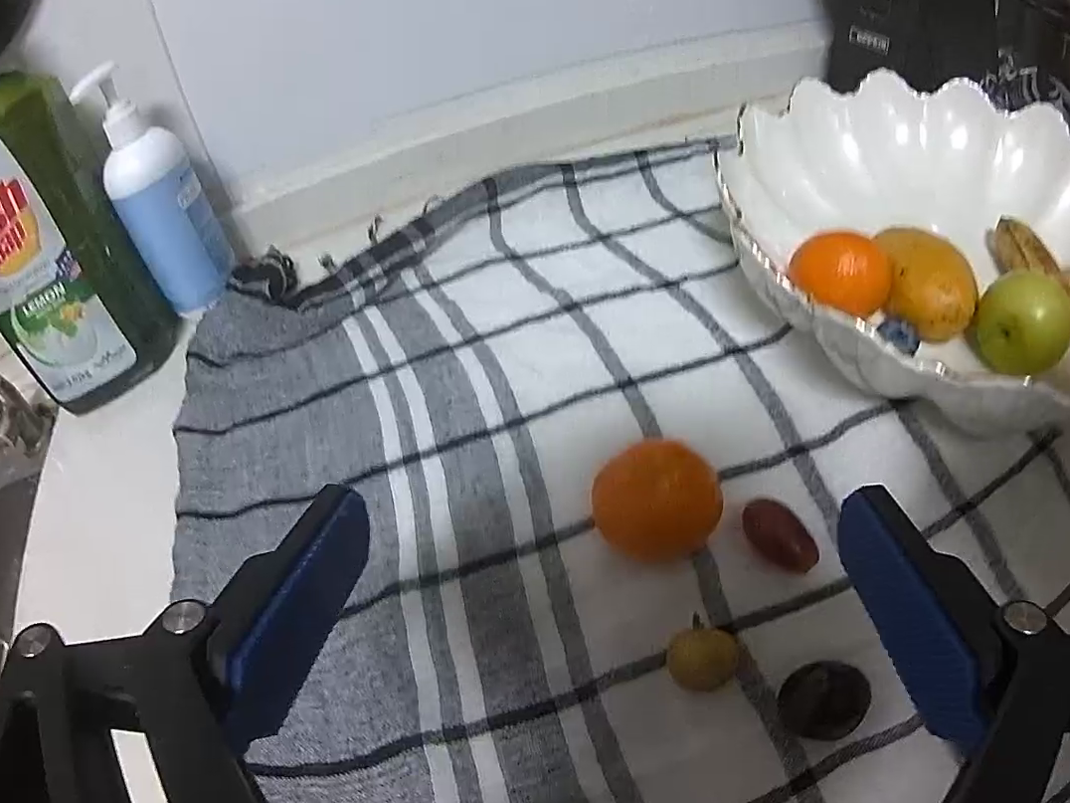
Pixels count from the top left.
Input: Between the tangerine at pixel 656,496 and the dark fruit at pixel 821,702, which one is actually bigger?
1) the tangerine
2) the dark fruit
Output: 1)
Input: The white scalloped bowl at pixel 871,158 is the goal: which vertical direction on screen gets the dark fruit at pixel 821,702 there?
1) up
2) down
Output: 1)
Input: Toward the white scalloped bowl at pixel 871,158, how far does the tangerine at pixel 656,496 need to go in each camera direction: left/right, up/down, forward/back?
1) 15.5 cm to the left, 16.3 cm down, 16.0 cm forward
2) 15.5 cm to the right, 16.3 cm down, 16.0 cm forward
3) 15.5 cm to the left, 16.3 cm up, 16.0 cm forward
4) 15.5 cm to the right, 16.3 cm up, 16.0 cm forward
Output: 4)
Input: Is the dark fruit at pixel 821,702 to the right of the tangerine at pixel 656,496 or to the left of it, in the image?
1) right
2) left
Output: 1)
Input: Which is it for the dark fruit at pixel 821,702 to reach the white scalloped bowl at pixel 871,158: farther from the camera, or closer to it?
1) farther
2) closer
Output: 1)
